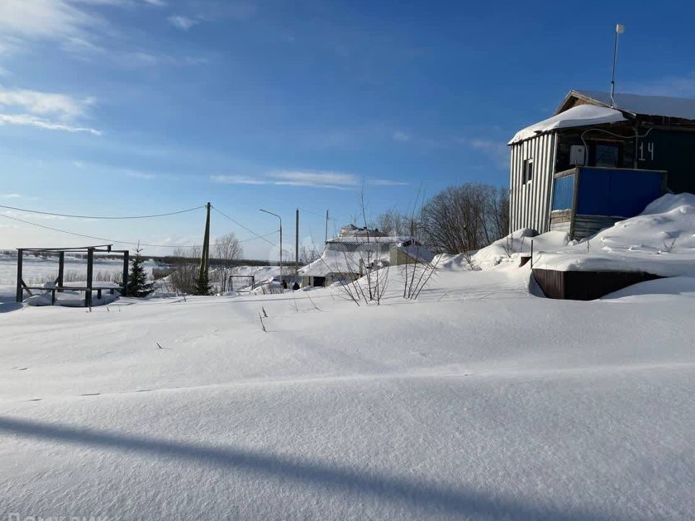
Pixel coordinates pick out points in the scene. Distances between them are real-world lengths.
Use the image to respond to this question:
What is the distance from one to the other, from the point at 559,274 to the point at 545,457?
4.46 meters

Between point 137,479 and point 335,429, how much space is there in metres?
0.68

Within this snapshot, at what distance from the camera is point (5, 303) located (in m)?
11.5

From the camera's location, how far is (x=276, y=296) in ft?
30.2

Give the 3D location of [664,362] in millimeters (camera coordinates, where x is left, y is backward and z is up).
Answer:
(-1887, -3074, -607)

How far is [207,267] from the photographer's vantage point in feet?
81.1

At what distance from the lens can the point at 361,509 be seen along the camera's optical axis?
4.43 ft

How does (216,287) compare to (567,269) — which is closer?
(567,269)

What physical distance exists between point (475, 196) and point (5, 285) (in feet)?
81.2

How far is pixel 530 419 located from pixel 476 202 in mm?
20106

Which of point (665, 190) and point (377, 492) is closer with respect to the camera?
point (377, 492)

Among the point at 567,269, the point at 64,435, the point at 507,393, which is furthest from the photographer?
the point at 567,269

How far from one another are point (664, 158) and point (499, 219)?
1403cm

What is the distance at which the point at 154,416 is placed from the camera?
1.98m

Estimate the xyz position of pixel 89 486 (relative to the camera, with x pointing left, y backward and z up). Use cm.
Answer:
(73, -141, -64)

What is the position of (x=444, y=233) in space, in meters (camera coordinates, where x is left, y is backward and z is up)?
(-2.79, -14.71, 0.79)

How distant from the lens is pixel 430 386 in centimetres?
230

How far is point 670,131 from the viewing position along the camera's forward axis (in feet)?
37.7

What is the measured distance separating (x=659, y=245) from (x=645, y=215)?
65.6 inches

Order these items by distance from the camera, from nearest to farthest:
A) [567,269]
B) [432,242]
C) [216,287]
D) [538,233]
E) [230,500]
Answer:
[230,500], [567,269], [538,233], [432,242], [216,287]

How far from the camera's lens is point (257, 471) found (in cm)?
151

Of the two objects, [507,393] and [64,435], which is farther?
[507,393]

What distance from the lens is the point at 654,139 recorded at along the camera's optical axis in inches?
452
